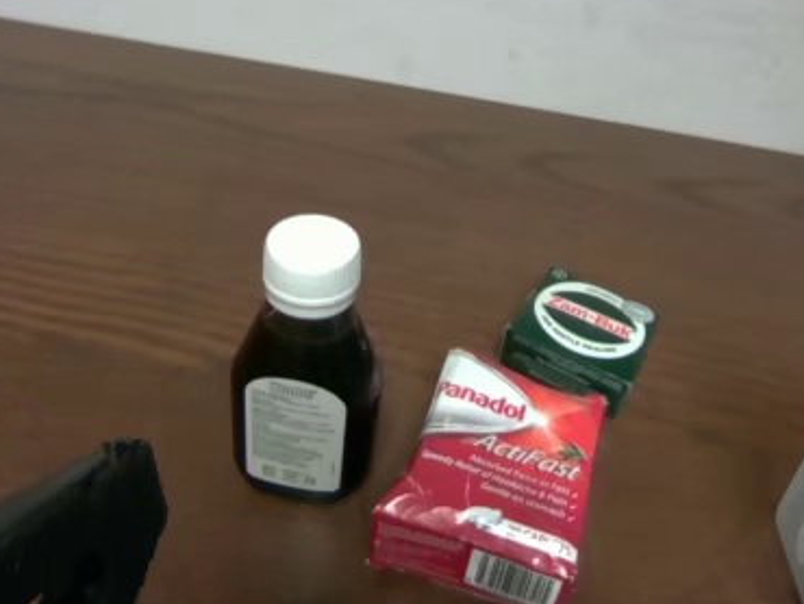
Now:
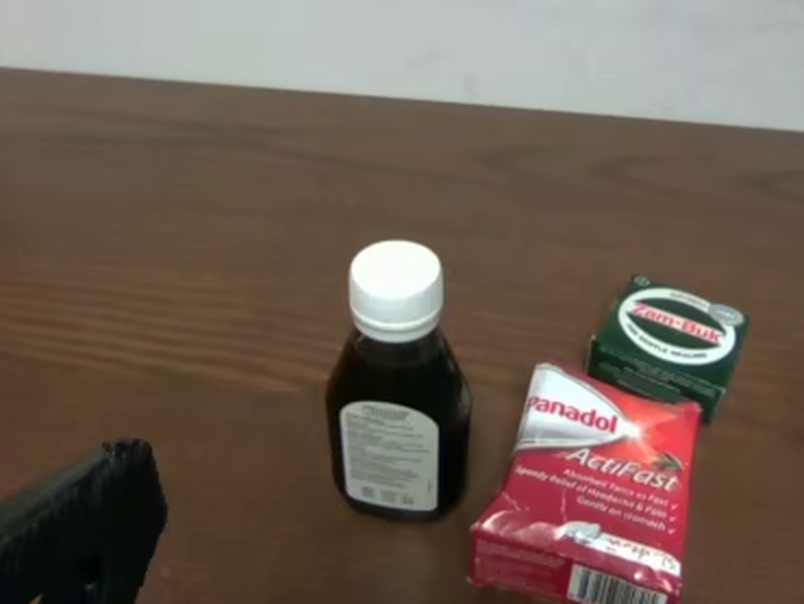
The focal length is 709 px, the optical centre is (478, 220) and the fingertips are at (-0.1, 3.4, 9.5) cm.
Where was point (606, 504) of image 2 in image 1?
[509, 491]
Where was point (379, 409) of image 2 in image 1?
[286, 386]
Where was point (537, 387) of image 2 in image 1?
[449, 373]
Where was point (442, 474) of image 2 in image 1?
[346, 455]
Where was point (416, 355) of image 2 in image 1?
[329, 332]
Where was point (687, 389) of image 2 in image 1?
[596, 382]
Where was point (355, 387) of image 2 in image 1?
[262, 363]
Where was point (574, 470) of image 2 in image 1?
[480, 456]
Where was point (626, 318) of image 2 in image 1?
[542, 309]
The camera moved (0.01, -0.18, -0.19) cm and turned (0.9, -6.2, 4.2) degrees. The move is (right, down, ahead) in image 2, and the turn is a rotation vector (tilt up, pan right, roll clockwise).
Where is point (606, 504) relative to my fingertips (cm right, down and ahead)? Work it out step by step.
Match in image 1: (509, 491)
Lens distortion: small
Corrected for the turn = (509, 491) rotated by (-0.9, 6.2, -4.2) degrees = (608, 501)
Shift in y = 501 - 504 = -3 px, too small to triangulate
Depth ~ 24.1 cm
Right of the camera = (x - centre x) * depth / focal length = (606 - 478) * 24.1 / 709 = 4.4 cm
Down from the camera = (y - centre y) * depth / focal length = (504 - 220) * 24.1 / 709 = 9.7 cm
Offset = (right, down, depth) - fingertips = (4.4, 9.7, 24.1) - (-0.1, 3.4, 9.5) = (4.5, 6.3, 14.6) cm
Would closing now pinch that exact spot? no
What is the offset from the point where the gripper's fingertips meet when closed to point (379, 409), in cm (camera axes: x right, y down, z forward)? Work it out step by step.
Match in image 1: (286, 386)
Lens distortion: small
Corrected for the turn = (286, 386) rotated by (-0.9, 6.2, -4.2) degrees = (378, 405)
Shift in y = 405 - 409 = -4 px, too small to triangulate
Depth ~ 24.0 cm
Right of the camera = (x - centre x) * depth / focal length = (379 - 478) * 24.0 / 709 = -3.4 cm
Down from the camera = (y - centre y) * depth / focal length = (409 - 220) * 24.0 / 709 = 6.4 cm
Offset = (right, down, depth) - fingertips = (-3.4, 6.4, 24.0) - (-0.1, 3.4, 9.5) = (-3.3, 3.0, 14.5) cm
Would closing now pinch that exact spot? no
